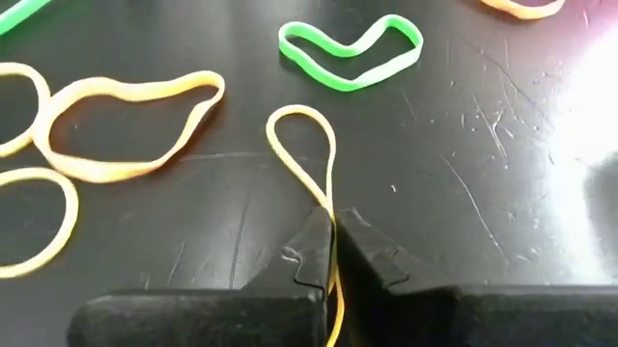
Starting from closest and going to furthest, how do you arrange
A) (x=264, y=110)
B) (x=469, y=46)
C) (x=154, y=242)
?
(x=154, y=242) < (x=264, y=110) < (x=469, y=46)

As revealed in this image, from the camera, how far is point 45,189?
0.353 ft

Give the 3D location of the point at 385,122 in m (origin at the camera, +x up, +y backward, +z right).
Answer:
(0.020, -0.131, 0.032)

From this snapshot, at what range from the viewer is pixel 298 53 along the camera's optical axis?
136 mm

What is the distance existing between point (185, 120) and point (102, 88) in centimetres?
3.6

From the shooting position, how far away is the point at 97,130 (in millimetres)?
118

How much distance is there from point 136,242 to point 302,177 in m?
0.060

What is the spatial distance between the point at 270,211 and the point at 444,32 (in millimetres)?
125

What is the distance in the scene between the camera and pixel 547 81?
0.148 m

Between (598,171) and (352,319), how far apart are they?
126mm

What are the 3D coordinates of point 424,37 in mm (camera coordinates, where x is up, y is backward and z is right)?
(66, -154, 57)

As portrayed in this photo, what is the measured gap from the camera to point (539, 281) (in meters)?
0.109

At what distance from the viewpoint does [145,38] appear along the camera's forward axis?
13.9cm

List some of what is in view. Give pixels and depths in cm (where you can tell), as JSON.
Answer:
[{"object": "thin yellow rubber band", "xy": [308, 153]}, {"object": "black mat", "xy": [463, 173], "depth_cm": 12.4}]

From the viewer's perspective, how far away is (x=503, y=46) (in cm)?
15.5

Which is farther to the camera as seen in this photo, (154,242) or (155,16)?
(155,16)

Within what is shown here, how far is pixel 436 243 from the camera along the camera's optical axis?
0.112 metres
